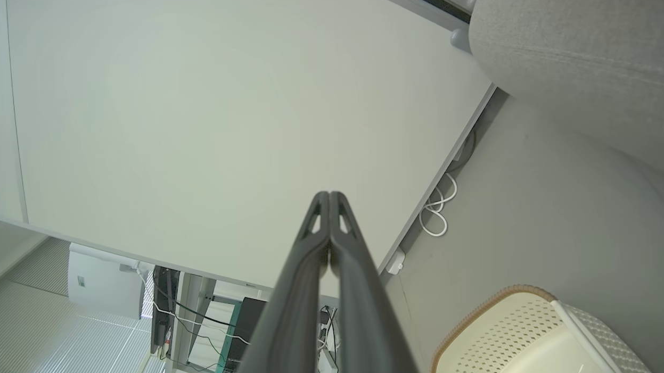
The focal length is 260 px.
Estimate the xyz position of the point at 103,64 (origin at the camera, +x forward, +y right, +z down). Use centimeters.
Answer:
(59.1, -54.1, -28.9)

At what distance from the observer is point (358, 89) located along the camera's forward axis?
65.4cm

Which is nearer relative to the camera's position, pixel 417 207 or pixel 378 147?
pixel 378 147

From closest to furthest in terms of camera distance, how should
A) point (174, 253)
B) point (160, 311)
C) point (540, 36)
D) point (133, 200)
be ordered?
point (540, 36), point (133, 200), point (174, 253), point (160, 311)

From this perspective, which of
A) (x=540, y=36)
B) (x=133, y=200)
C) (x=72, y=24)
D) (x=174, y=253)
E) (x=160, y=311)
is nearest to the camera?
(x=540, y=36)

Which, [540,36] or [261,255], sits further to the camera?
[261,255]

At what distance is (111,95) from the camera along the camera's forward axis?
0.624 meters

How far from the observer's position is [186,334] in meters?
1.349

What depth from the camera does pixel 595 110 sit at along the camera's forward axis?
21.9 centimetres

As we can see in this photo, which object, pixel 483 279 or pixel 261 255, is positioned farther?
pixel 261 255

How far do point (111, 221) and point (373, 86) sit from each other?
0.887 meters

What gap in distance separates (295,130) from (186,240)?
523 mm

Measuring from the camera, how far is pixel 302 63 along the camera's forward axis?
61.9 cm

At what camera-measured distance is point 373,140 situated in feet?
2.363

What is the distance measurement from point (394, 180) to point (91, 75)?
829 mm

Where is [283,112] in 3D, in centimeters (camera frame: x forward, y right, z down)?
(67.1, -12.6, -19.1)

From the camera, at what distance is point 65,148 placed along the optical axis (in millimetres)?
679

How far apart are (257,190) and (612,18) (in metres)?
0.748

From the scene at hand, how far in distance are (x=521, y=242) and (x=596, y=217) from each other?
14.6 centimetres

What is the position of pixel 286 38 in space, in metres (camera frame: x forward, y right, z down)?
(0.591, -0.104, -0.341)

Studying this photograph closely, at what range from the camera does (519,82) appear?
0.988ft

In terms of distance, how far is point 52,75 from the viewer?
591 mm

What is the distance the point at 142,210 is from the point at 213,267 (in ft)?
0.955
